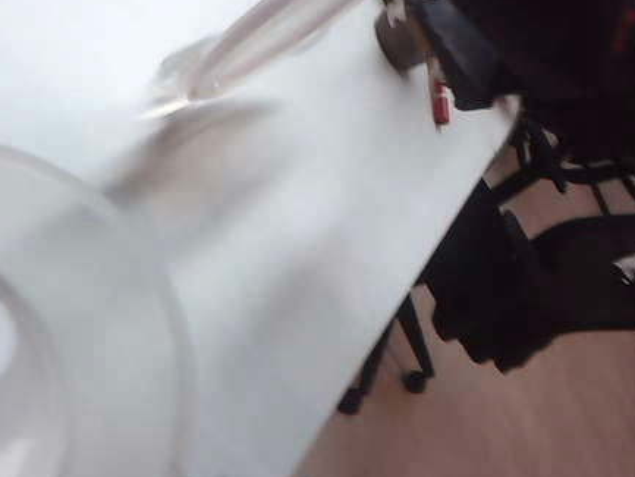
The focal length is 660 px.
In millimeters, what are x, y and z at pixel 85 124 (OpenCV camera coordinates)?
(-123, -61, 356)

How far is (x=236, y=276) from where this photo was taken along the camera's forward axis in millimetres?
416

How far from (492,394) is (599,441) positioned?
1.051 m

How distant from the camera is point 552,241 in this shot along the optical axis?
1.359m

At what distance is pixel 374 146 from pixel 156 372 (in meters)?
0.357

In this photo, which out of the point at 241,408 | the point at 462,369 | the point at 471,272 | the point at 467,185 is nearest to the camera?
the point at 241,408

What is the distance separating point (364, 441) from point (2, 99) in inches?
53.61

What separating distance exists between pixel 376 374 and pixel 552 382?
4.228ft

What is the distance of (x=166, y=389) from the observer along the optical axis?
34.5 centimetres

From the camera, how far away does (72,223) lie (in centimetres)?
33.0

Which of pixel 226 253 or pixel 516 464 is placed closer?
pixel 226 253

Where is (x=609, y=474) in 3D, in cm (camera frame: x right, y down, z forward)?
(126.5, 102.4, 287.6)

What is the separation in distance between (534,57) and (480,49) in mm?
37

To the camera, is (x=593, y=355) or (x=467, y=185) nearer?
(x=467, y=185)

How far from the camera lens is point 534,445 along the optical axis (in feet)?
7.636

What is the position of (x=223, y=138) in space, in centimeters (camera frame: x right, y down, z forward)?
(-6.3, -6.7, 44.8)

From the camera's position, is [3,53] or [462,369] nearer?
[3,53]

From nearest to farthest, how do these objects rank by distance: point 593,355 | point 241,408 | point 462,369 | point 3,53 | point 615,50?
point 615,50, point 3,53, point 241,408, point 462,369, point 593,355

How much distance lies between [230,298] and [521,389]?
218.0cm

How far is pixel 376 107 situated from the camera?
2.172ft

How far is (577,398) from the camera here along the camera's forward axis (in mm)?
2852

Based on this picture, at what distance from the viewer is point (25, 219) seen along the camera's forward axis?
1.009 ft

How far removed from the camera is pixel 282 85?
52.9cm
